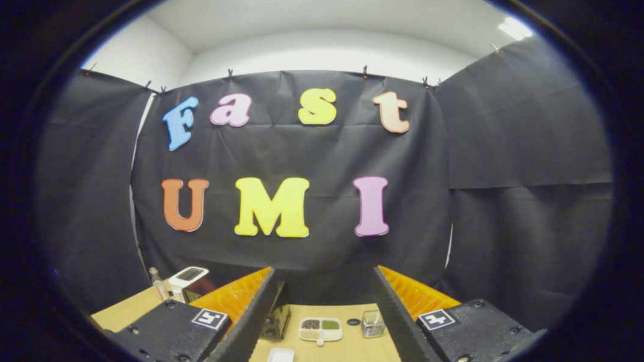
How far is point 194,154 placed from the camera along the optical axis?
0.92 m

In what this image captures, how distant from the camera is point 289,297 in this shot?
30.52 inches

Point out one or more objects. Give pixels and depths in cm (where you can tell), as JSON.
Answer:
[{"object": "dark box-like appliance", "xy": [275, 321], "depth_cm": 45.9}, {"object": "divided tray", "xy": [321, 329], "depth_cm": 49.2}, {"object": "small clear container", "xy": [372, 323]}, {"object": "small bottle", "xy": [157, 282]}]

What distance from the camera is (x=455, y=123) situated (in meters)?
0.83

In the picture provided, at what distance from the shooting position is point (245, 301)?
87 millimetres

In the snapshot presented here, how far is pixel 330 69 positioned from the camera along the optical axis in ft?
3.37

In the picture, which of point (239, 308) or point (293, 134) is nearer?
point (239, 308)

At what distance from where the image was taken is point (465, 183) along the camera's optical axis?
750 mm

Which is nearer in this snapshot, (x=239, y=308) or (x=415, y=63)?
(x=239, y=308)

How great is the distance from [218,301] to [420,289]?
0.12 metres

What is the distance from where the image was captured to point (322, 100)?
989mm

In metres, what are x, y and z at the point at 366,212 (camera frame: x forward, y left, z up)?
(0.857, -0.201, -0.163)

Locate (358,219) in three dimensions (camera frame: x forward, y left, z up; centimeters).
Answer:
(85.7, -16.3, -19.8)

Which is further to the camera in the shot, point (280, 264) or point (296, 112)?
point (296, 112)

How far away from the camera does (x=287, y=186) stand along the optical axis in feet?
2.97

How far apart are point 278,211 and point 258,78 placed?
0.93 m

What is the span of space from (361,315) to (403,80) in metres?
1.49

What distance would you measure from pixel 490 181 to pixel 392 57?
1.15 m
